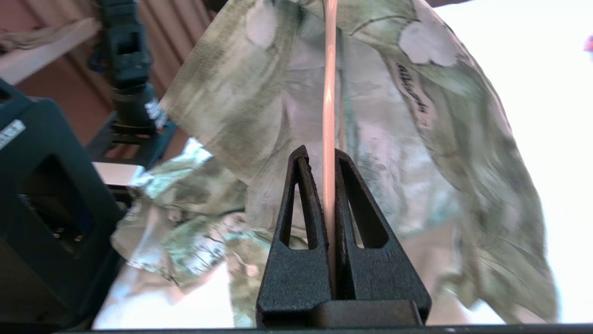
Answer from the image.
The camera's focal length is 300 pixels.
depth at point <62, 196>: 39 cm
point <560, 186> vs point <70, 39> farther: Point <70, 39>
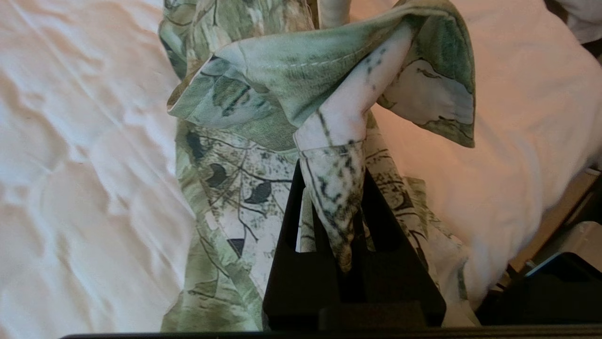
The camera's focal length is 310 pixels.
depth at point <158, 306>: 28 cm
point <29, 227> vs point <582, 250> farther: Point <582, 250>
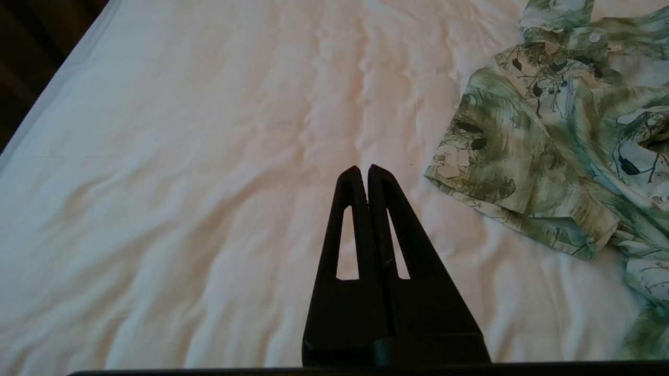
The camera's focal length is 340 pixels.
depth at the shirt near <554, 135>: 39 cm
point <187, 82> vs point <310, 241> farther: Point <187, 82>
